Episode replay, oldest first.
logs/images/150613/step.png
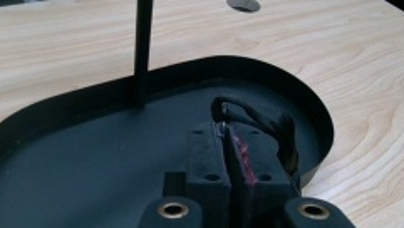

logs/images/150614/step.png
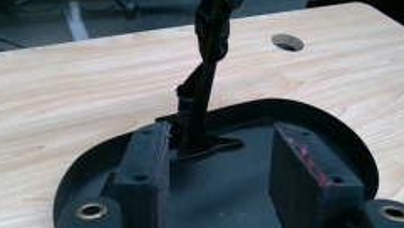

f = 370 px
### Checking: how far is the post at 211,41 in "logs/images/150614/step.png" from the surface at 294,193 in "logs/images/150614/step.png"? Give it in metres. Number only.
0.168

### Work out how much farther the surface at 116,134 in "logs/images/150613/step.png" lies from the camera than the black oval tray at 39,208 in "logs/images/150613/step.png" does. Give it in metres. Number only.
0.060

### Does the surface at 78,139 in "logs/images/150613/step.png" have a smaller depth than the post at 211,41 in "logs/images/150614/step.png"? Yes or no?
No

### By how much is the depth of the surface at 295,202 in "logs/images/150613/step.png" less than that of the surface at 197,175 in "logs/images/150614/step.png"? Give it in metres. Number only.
0.265

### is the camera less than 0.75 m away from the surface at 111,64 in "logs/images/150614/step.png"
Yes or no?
Yes

